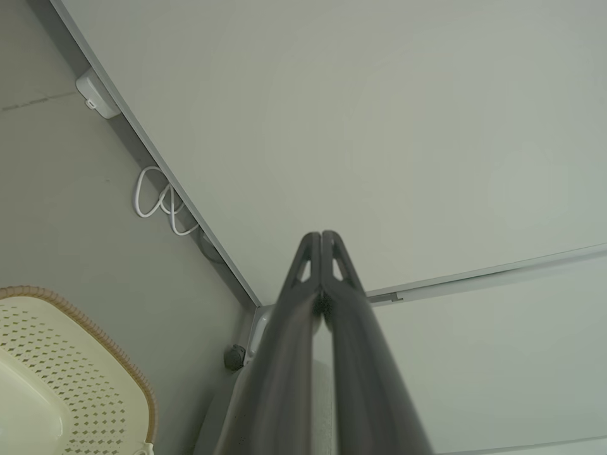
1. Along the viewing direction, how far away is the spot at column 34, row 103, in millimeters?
Roughly 570 mm.
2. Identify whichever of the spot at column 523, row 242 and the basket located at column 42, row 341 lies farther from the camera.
The spot at column 523, row 242.
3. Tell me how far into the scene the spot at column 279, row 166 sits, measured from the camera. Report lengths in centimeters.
Roughly 70.8 cm.
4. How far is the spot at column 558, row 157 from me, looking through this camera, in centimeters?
Roughly 60.7 cm.
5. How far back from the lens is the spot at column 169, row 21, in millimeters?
Roughly 562 mm.
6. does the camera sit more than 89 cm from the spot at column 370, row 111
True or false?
False.
